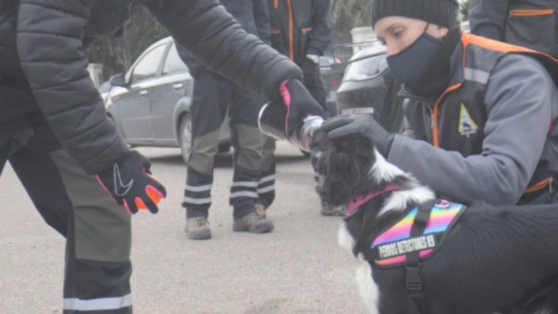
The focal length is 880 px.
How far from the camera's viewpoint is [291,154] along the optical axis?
12102mm

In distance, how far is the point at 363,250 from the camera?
2863mm

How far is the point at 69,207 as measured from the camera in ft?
10.2

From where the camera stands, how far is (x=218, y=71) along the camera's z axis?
3.58 m

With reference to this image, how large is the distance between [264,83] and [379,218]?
82cm

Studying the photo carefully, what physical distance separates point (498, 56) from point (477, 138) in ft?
0.97

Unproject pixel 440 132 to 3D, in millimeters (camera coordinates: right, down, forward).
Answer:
(592, -89, 3228)

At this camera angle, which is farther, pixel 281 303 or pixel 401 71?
pixel 281 303

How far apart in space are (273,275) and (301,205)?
8.50 ft

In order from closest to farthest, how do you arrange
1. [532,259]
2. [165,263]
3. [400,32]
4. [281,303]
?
[532,259] → [400,32] → [281,303] → [165,263]

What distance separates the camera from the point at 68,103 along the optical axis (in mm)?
2652

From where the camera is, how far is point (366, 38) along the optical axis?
74.5 feet

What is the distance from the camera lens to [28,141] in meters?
3.13

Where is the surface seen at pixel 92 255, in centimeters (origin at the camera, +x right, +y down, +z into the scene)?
(-64, 34, 303)

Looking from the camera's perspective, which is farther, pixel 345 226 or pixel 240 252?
pixel 240 252

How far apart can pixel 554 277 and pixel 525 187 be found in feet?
1.52

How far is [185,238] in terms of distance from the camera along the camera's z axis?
22.4ft

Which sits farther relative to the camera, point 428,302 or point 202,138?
point 202,138

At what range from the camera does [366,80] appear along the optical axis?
805 centimetres

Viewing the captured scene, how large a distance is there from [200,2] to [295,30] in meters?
4.04

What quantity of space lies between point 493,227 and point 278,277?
9.04 feet

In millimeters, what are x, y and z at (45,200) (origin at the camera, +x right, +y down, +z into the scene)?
(-830, 156, 3150)

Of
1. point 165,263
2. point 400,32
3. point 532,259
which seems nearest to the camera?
point 532,259
